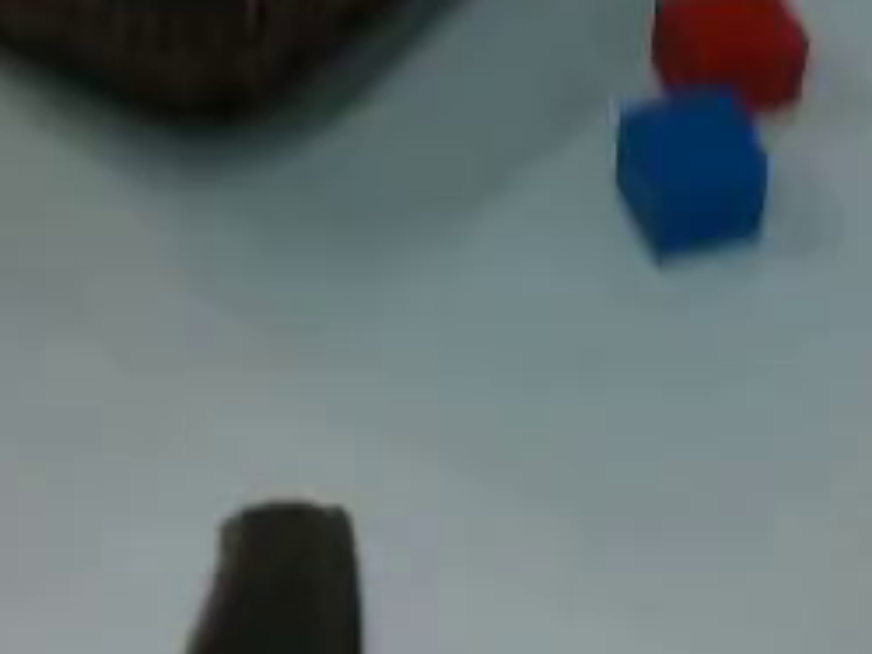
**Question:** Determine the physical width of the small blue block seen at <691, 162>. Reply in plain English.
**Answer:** Around 1.4 inches across.

